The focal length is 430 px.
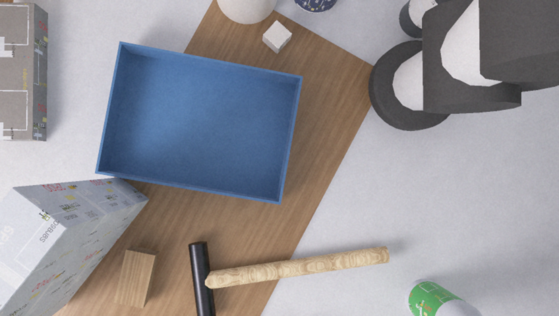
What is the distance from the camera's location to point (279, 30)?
61.3 cm

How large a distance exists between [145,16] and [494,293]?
677mm

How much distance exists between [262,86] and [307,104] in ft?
0.240

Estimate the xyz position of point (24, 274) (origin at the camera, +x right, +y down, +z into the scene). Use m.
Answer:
(-0.198, 0.090, 0.333)

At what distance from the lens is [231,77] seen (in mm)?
633

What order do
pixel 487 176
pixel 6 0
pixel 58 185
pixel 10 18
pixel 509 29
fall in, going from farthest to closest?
pixel 6 0 → pixel 487 176 → pixel 10 18 → pixel 58 185 → pixel 509 29

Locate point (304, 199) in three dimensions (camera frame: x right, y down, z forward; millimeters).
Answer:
(38, 63, 642)

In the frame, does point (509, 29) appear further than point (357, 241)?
No

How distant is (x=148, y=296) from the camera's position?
61.5cm

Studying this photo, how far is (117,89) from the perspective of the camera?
589 millimetres

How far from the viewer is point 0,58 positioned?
576 millimetres

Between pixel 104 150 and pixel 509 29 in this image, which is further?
pixel 104 150

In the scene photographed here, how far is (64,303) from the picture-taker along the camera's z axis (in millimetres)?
596

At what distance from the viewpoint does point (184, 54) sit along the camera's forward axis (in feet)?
1.907

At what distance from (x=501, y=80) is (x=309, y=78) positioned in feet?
1.158

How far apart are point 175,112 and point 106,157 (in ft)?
0.371

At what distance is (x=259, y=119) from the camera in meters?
0.635

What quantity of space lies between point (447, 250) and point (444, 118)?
20.4 cm

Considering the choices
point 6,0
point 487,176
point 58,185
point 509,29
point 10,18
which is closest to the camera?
point 509,29

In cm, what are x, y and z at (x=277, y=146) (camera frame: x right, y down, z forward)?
(-0.2, -1.7, 63.7)

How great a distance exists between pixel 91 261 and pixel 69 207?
0.204 metres

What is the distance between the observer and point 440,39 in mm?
454

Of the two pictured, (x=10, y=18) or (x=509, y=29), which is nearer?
(x=509, y=29)
